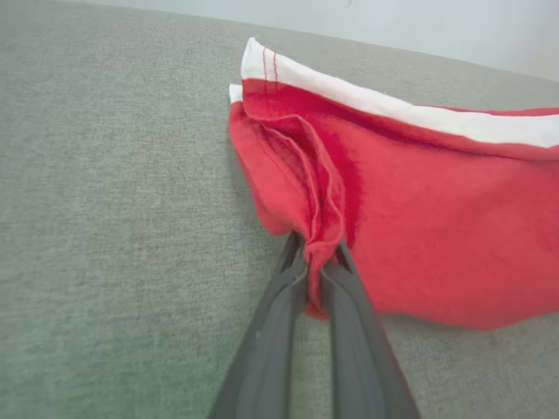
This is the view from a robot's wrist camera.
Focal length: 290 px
Give me the range from the camera to the surface at (67, 246). Round it. Answer: 12 centimeters
Give me the range from the camera to the surface at (18, 302). Round it. Answer: 10 centimeters
Give me the range from the camera to the surface at (71, 329). Round it. Answer: 10 centimeters
Give me the range from the camera to the surface at (70, 69). Round it. Answer: 18 centimeters
Give me the range from the camera to the surface at (157, 383). Round it. Answer: 10 centimeters
Give me the range from the camera to the surface at (40, 342). Round it. Answer: 10 centimeters
